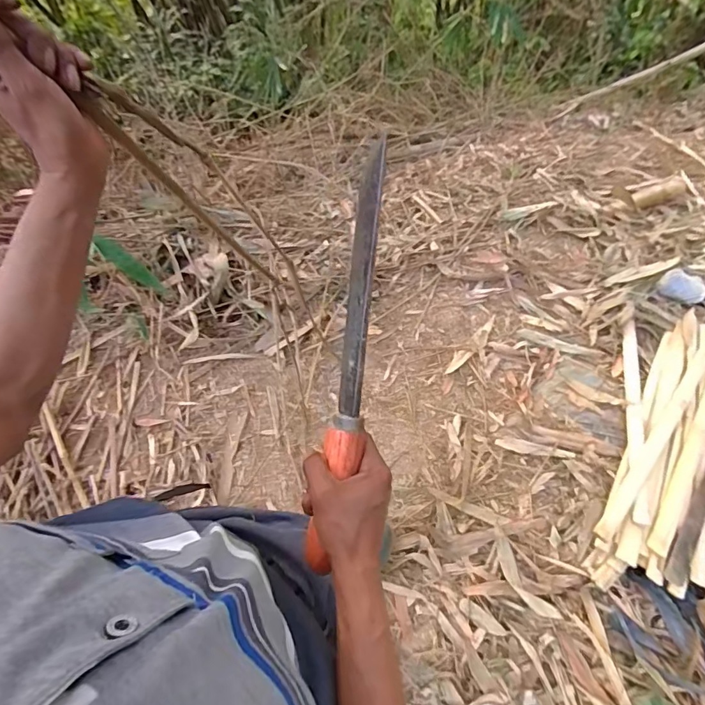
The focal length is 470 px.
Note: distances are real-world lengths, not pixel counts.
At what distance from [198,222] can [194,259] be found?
15.8cm

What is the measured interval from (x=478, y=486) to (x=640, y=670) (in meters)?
0.524

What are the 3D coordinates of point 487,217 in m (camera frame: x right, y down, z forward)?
(0.570, -0.566, 1.989)

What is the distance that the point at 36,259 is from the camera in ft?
1.217

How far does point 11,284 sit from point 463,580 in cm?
117.3

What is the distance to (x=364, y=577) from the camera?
35.6 cm

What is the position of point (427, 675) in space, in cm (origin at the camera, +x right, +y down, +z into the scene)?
(17.5, 75.0, 108.3)

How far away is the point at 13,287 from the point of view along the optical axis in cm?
37.0

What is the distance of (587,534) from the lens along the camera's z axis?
1.213m

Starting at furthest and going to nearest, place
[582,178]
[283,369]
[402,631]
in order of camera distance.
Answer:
[582,178]
[283,369]
[402,631]

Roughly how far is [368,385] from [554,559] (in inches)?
28.08

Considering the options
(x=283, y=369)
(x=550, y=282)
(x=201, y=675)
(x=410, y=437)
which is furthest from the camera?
(x=550, y=282)

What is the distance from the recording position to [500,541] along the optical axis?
123.1 centimetres

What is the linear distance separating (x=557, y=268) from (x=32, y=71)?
180.9 centimetres

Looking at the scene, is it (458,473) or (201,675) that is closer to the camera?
(201,675)

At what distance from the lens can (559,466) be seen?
1303 millimetres

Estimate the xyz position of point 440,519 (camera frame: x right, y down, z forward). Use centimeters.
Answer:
(24.1, 45.8, 128.3)

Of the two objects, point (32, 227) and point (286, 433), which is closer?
point (32, 227)

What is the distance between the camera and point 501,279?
1.746 metres

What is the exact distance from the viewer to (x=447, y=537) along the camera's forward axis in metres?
1.252

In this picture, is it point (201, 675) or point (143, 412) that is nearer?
point (201, 675)

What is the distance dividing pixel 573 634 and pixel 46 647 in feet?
4.143

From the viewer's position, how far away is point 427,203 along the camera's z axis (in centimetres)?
224.1
